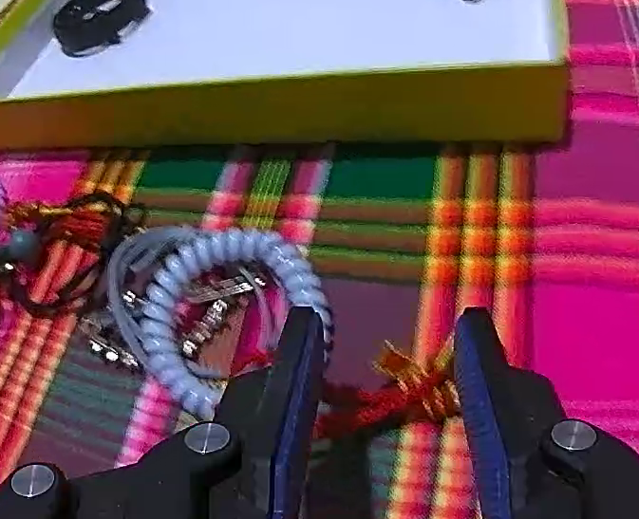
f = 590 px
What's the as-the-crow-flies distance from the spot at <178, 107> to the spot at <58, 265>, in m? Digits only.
0.074

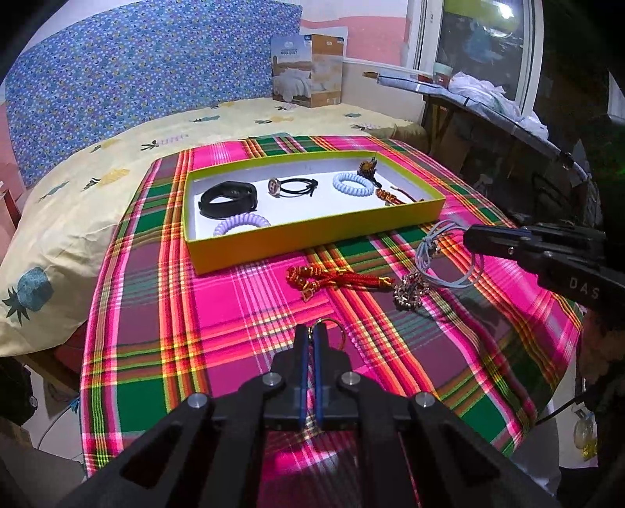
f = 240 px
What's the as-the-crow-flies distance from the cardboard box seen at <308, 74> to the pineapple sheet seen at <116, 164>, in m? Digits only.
1.168

